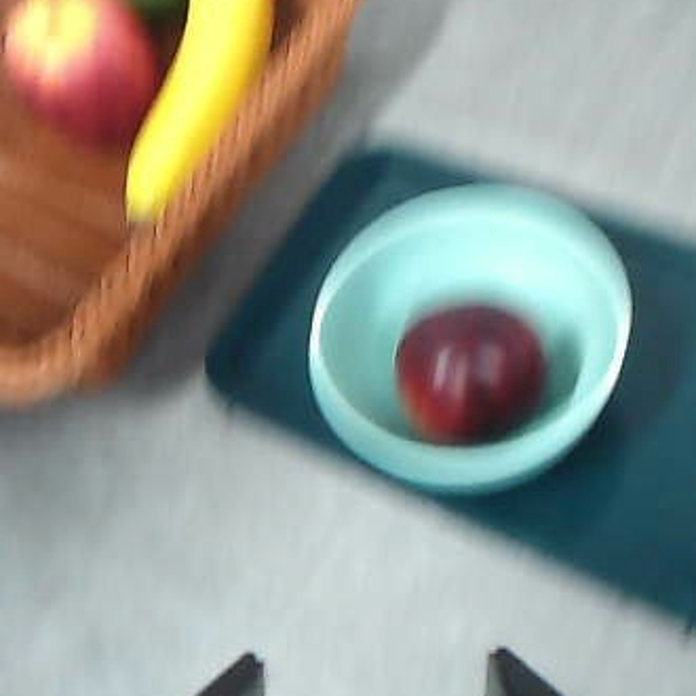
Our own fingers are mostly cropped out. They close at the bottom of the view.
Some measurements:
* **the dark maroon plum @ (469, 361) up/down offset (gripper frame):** down by 2 cm
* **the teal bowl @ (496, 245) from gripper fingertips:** 30 cm
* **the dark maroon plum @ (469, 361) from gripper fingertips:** 24 cm
